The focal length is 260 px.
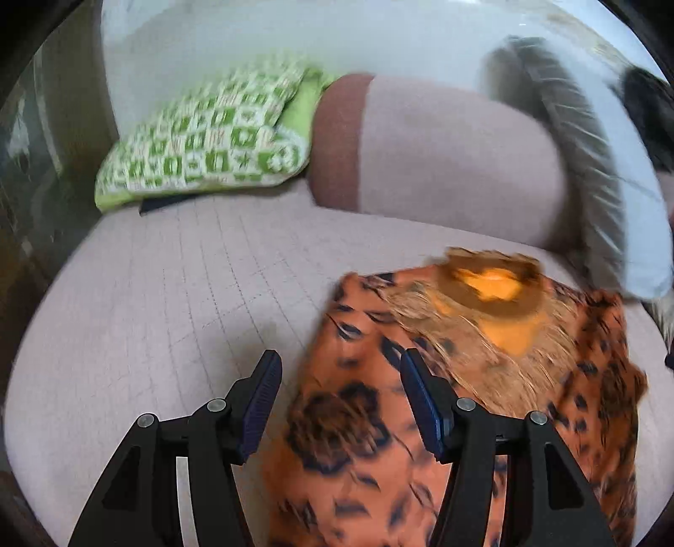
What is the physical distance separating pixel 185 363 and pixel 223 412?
253 millimetres

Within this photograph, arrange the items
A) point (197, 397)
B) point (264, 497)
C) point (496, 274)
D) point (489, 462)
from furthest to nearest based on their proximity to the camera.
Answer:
point (496, 274)
point (197, 397)
point (264, 497)
point (489, 462)

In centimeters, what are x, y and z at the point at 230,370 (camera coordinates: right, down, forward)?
(-12.5, 10.1, 27.5)

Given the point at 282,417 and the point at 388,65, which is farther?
the point at 388,65

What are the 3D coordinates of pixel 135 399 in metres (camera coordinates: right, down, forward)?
(-0.246, 0.140, 0.223)

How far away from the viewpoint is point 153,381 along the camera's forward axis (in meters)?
0.245

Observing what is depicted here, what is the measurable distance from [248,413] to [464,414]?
2.81 inches

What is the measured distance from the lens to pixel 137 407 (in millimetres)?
217

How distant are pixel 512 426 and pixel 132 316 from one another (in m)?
0.426

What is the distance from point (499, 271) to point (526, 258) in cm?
6.5

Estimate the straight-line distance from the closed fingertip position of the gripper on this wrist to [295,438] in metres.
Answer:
0.141

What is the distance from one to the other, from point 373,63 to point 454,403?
0.657m

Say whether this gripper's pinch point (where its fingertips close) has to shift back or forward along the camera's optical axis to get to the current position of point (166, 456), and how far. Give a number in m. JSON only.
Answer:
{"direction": "back", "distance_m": 0.075}

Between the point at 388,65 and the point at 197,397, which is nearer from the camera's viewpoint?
the point at 197,397

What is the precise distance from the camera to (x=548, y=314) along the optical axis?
324 millimetres

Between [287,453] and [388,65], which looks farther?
[388,65]

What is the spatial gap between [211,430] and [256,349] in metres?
0.245

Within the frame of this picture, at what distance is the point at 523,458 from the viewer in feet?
0.166

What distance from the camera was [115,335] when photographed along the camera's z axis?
0.270 metres

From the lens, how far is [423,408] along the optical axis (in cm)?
8.5

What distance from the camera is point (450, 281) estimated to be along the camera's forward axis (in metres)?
0.359

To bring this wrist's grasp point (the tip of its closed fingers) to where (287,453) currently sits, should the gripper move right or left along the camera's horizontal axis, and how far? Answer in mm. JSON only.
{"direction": "left", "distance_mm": 46}

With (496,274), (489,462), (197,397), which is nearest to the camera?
(489,462)

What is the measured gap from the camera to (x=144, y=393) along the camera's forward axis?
232 mm

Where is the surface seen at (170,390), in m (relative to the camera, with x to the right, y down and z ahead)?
(-0.196, 0.125, 0.243)

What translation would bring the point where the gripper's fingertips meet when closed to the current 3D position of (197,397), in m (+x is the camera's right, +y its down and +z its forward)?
(-0.158, 0.093, 0.115)

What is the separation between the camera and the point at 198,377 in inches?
10.33
